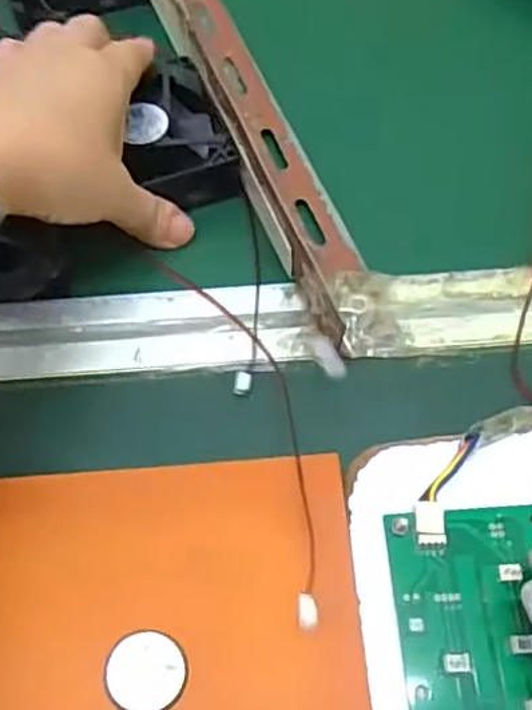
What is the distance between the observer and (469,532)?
29.6cm

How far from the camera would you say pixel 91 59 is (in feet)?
1.15

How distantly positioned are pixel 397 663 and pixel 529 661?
4.8 cm

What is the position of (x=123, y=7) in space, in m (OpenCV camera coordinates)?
(-0.085, -0.206, 0.473)

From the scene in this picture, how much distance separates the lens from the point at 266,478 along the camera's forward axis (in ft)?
1.00

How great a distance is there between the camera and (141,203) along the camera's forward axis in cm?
36.6

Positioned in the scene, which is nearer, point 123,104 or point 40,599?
point 40,599

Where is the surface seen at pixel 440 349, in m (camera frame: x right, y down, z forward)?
(0.082, -0.002, 0.362)

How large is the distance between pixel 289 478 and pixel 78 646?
102mm

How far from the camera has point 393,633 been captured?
281 millimetres

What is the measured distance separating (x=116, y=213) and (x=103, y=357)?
67 millimetres

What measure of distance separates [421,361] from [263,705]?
17.1 centimetres

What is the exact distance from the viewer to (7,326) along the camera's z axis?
36.2cm

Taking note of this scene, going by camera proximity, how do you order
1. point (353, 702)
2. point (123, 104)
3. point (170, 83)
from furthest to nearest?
1. point (170, 83)
2. point (123, 104)
3. point (353, 702)

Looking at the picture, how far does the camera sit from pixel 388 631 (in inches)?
11.08

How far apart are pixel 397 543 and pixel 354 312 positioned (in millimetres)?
115

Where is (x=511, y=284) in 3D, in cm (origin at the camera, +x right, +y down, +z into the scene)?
(11.8, -3.4, 37.6)

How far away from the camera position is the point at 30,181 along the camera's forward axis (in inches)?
12.24

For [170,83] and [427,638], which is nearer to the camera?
[427,638]

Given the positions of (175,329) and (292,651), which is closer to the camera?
(292,651)

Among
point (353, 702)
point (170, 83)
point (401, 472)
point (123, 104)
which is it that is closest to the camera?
point (353, 702)

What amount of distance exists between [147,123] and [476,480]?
9.47 inches

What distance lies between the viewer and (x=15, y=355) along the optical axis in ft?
1.17
